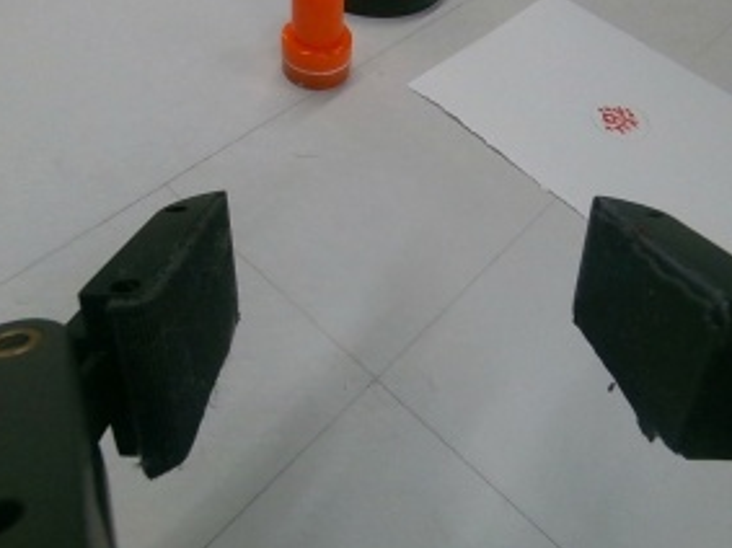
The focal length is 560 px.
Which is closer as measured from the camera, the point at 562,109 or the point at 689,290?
the point at 689,290

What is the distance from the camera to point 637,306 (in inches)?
3.69

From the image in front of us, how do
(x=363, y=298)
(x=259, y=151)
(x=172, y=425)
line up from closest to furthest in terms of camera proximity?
(x=172, y=425), (x=363, y=298), (x=259, y=151)

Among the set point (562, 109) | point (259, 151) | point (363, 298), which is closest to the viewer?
point (363, 298)

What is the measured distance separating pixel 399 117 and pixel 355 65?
31 millimetres

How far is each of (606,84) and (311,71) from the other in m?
0.121

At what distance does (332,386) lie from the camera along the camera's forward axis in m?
0.147

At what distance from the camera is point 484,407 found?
0.149 meters

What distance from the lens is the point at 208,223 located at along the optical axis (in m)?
0.096

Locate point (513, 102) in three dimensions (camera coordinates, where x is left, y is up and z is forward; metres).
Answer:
(-0.057, 0.066, 0.217)

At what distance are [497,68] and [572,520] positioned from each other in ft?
0.559

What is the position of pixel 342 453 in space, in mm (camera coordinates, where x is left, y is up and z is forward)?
(6, -44, 138)

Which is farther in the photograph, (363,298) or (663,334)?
(363,298)

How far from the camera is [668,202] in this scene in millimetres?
198

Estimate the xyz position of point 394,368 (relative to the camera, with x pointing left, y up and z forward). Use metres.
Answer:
(-0.008, -0.026, 0.152)

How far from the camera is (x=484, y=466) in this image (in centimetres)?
14.0

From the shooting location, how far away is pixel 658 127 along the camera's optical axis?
218mm

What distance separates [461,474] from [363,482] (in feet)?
0.081

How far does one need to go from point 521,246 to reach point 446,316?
38 mm

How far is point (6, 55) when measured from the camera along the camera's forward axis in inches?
7.87

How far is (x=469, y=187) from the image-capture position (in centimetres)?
19.1

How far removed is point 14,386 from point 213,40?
18.5 cm

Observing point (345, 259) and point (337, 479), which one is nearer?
point (337, 479)
